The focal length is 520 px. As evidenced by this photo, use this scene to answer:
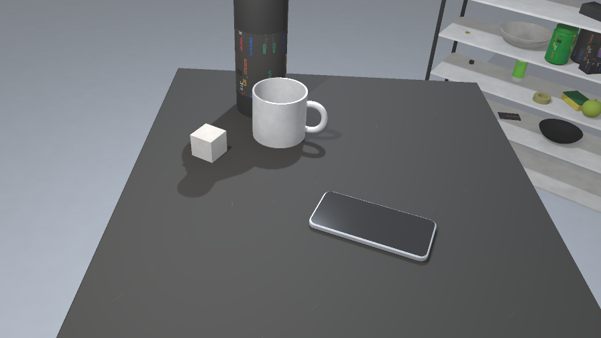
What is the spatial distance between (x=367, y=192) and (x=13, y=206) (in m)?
1.529

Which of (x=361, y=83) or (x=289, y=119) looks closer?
(x=289, y=119)

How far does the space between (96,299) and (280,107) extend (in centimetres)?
37.7

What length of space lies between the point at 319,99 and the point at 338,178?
9.50 inches

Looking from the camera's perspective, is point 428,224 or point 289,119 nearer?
point 428,224

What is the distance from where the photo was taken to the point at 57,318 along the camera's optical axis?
1.465m

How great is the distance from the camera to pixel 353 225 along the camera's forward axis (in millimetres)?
696

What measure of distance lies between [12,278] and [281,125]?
1.192 metres

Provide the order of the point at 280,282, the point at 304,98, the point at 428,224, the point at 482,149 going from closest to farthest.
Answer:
1. the point at 280,282
2. the point at 428,224
3. the point at 304,98
4. the point at 482,149

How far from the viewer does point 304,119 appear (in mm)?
843

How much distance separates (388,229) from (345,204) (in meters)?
0.071

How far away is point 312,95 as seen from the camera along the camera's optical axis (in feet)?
3.254

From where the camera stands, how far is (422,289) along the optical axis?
62.4 cm

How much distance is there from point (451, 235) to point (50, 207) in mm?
1561

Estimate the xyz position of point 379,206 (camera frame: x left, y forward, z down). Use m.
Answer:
(-0.111, 0.730, 0.052)

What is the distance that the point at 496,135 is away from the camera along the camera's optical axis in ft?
2.984

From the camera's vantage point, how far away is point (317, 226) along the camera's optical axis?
0.693 metres

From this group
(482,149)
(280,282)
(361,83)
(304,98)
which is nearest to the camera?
(280,282)

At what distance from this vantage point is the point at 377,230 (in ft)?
2.265

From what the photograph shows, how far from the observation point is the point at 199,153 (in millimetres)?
809

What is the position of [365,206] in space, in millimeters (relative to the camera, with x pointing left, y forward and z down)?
(-90, 729, 52)

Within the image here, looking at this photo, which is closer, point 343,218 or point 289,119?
point 343,218

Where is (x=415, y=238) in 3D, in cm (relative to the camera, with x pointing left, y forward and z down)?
(-15.0, 68.2, 9.1)
